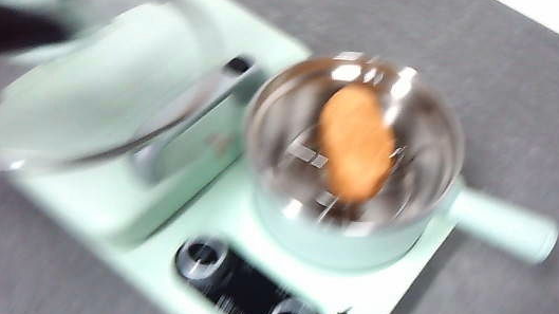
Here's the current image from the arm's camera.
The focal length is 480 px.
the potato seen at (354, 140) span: 9cm
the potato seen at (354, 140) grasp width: 6cm
